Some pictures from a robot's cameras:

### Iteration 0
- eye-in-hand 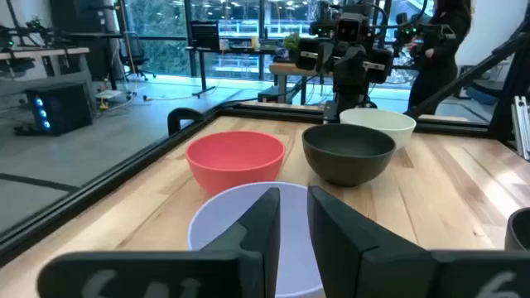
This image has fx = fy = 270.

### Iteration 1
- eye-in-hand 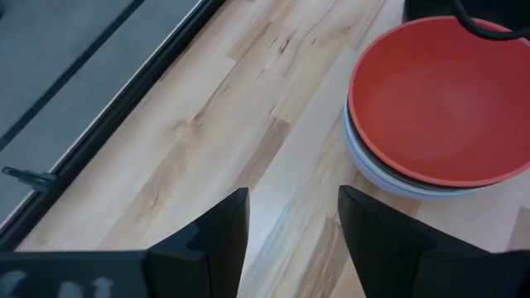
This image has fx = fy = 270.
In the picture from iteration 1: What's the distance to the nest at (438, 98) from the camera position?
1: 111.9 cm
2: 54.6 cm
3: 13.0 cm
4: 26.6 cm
4: 26.6 cm
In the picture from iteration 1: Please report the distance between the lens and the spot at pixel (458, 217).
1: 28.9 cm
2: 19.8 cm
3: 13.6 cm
1: 28.9 cm
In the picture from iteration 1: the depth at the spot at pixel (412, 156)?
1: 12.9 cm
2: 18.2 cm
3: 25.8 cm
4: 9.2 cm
3: 25.8 cm
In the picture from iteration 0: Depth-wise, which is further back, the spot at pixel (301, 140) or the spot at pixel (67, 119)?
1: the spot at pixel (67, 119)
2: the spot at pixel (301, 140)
1: the spot at pixel (67, 119)
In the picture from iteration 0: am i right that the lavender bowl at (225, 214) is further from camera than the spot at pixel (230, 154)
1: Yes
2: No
2: No
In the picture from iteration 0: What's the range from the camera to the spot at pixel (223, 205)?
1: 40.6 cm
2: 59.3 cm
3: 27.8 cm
3: 27.8 cm
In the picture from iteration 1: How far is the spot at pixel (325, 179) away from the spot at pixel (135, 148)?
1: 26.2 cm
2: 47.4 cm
1: 26.2 cm
